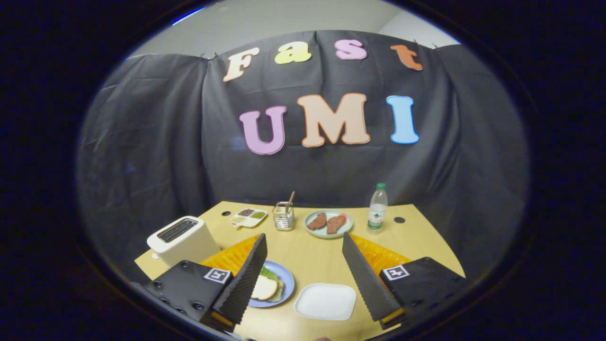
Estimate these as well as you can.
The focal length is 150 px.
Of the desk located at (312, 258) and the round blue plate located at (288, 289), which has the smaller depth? The round blue plate is closest.
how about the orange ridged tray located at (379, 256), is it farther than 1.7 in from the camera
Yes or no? Yes.
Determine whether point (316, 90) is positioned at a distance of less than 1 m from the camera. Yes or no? Yes.
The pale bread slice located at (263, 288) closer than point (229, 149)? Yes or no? Yes.
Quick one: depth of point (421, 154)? It's 66.6 cm away.
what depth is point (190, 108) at The depth is 77.2 cm.
